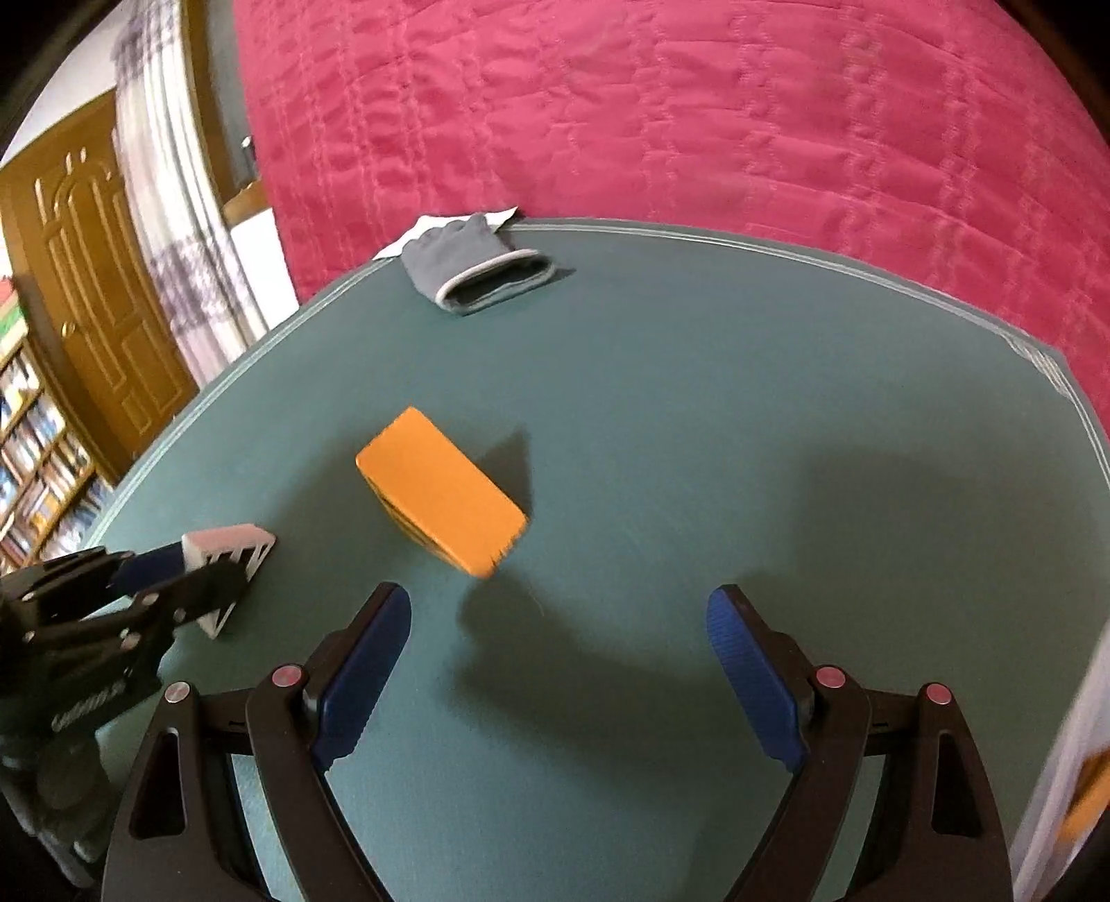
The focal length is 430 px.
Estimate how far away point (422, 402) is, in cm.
21.5
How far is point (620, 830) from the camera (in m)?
0.083
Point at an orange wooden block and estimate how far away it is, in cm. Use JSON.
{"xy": [437, 496], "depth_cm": 14.0}
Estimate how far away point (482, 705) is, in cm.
11.3
